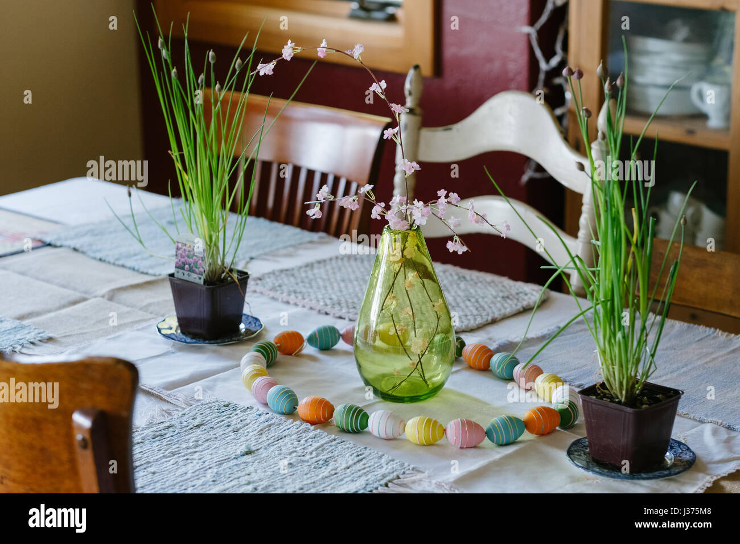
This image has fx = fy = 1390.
* **the decorative egg garland near 419,423 distance from the blue floral saucer near 607,470:** 0.25 meters
* **the green glass vase near 403,322 / the black plastic pot near 629,428 distance:** 0.36 meters
* **distance camera to the green glass vase near 403,322:** 1.89 meters
* **range to the blue floral saucer near 607,470:** 1.72 meters
* **depth reading for the black plastic pot near 629,428:** 1.69 meters
